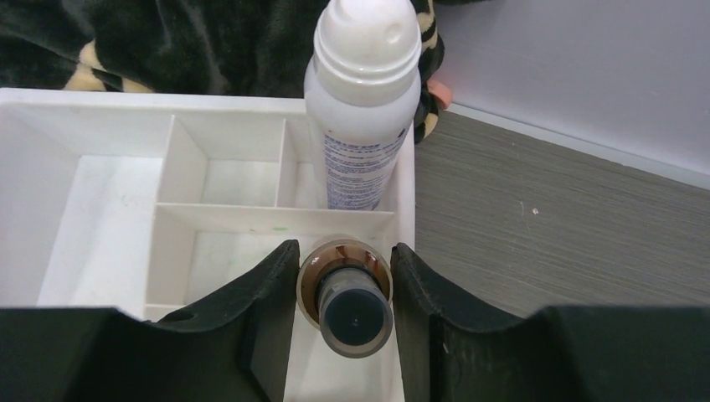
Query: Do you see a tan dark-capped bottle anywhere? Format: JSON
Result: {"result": true}
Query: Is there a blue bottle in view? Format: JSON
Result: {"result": false}
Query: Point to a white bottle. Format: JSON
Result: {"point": [364, 100]}
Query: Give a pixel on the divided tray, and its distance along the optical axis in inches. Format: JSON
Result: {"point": [167, 96], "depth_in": 7.8}
